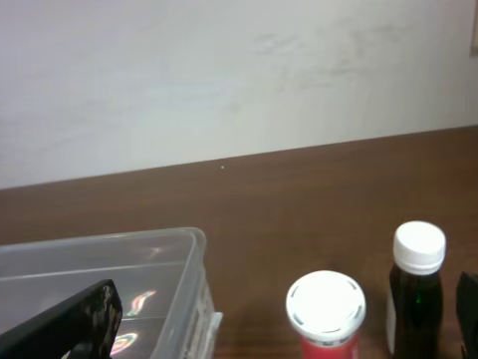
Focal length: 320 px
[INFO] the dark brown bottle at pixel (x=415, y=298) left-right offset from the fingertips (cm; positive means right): +9
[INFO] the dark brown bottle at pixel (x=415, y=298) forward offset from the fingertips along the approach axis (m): 0.08
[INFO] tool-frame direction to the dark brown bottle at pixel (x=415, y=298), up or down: down
